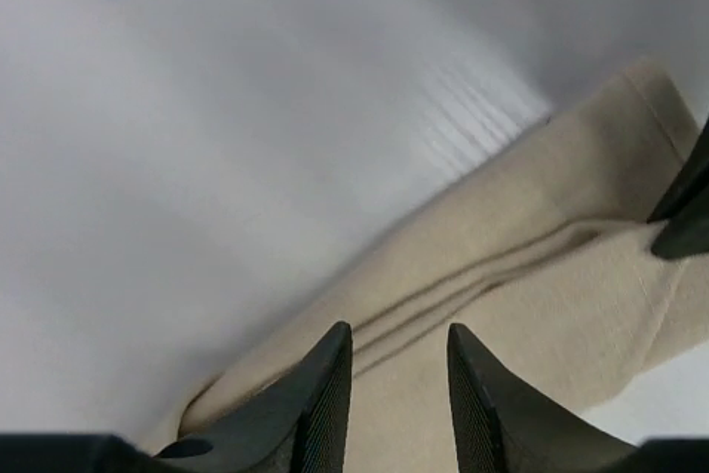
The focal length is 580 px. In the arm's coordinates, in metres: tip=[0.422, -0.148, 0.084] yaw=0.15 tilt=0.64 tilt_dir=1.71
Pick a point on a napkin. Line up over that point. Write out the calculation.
Napkin: pixel (528, 282)
Spot straight below the gripper: (398, 275)
Offset right in the picture: about 0.047 m
Offset up in the picture: about -0.002 m
Picture right, in the arm's axes = (cos(yaw), sin(yaw)) = (cos(0.15), sin(0.15)) = (0.989, 0.149)
Picture up, in the arm's axes = (-sin(yaw), cos(yaw)) = (-0.149, 0.989)
Move = offset right * picture right + offset up * picture up = 0.047 * (0.989, 0.149) + (-0.002) * (-0.149, 0.989) = (0.047, 0.005) m
New position = tip + move = (0.422, -0.148) + (0.047, 0.005) = (0.469, -0.143) m
Length of the move = sqrt(0.047^2 + 0.005^2) = 0.047 m
Lined up before moving (within 0.02 m)? 0.047 >= 0.02, so no
